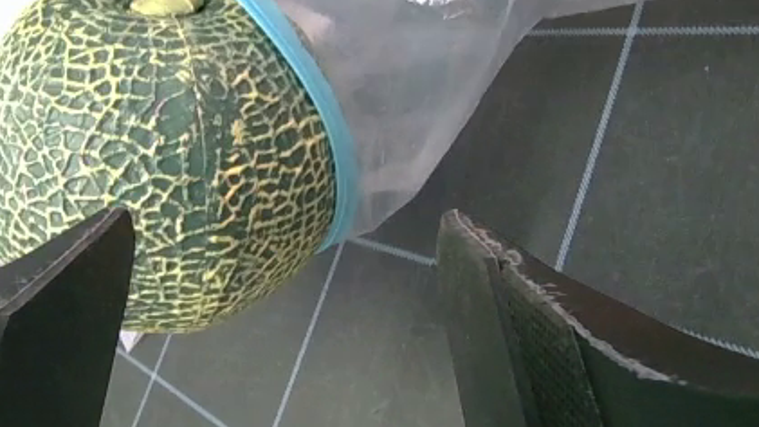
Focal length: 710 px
fingers to the green fruit how far 1.9 inches.
